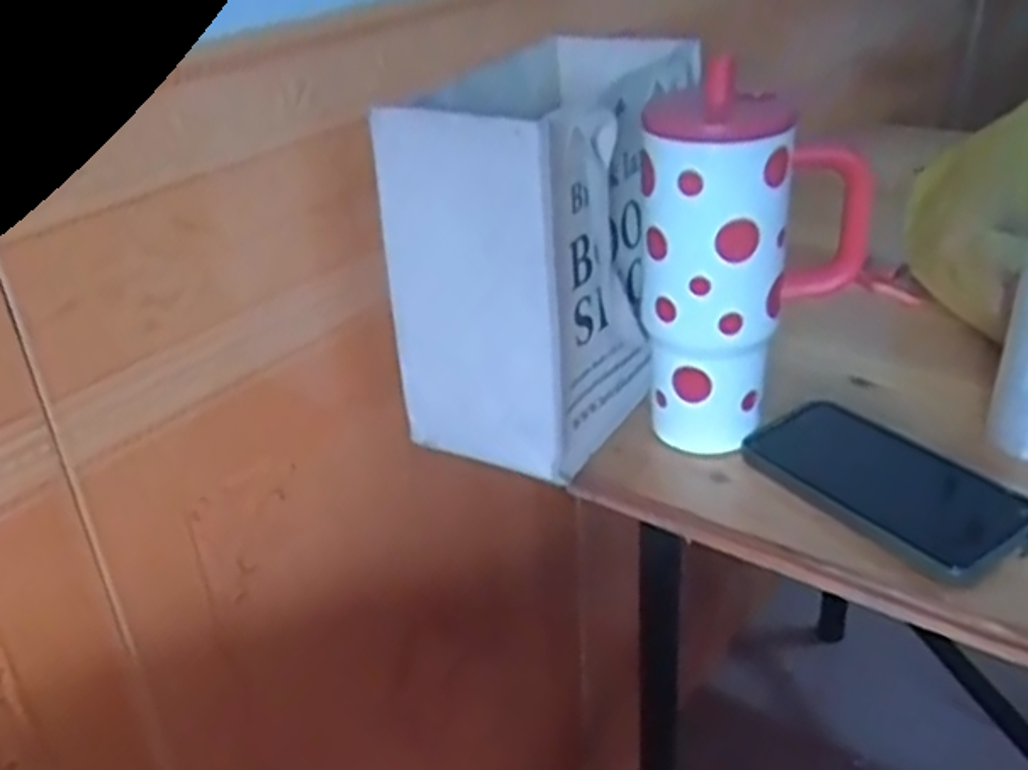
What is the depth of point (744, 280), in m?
0.536
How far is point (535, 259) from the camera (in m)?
0.576
